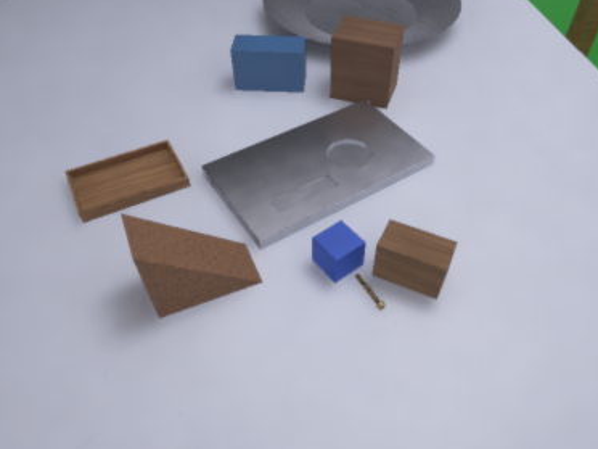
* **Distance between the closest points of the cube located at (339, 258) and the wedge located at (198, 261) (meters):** 0.04
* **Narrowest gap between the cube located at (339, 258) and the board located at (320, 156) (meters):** 0.03
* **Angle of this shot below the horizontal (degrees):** 48
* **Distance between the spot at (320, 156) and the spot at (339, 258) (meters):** 0.13
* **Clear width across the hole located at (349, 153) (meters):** 0.04
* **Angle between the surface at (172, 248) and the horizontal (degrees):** 41
